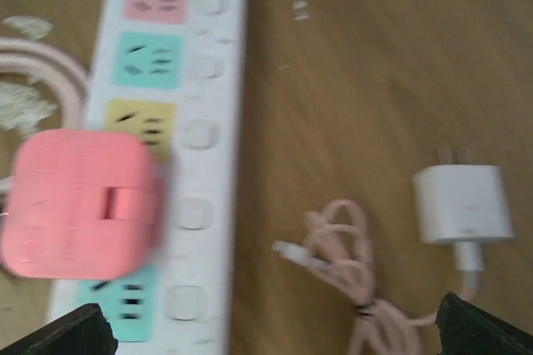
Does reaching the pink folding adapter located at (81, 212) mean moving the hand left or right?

left

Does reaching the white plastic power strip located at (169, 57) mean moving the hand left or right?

left

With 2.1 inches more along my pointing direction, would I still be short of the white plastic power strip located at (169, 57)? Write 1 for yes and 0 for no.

1

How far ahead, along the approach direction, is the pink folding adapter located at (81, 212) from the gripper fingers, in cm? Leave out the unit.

6.0

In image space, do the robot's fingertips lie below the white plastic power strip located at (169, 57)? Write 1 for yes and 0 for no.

1

